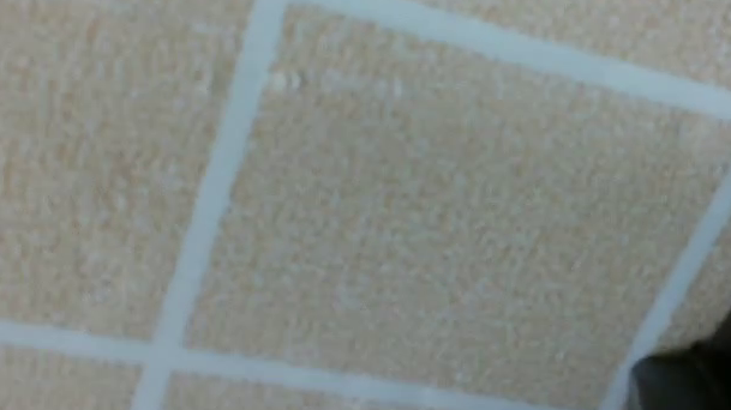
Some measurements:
### Seen from the camera, which is farther off, pixel column 547, row 354 or pixel column 126, row 67?
Looks like pixel column 547, row 354.

### How far is pixel column 179, row 248 from me, looking through this camera?
9.8 centimetres or so.

### At what distance from the camera does pixel column 605, row 155 appear?
Roughly 9.8 centimetres from the viewpoint.

